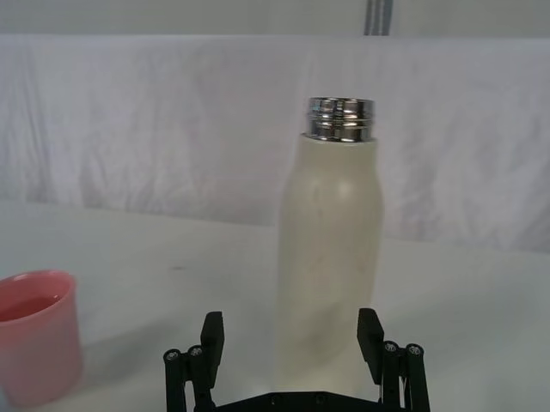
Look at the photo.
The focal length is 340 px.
estimated depth of the surface at (134, 225) (cm)	57.7
shallower of the surface at (118, 382) and the surface at (504, 53)	surface at (118, 382)
far object the surface at (41, 390) vs the surface at (221, 249)	surface at (221, 249)
sensor-to-surface at (504, 184) distance (cm)	55.4
the surface at (41, 390)–the surface at (221, 249) distance (cm)	28.1
measured depth of the surface at (388, 102) (cm)	54.3
true distance the surface at (504, 53) to the surface at (118, 382) (cm)	63.9
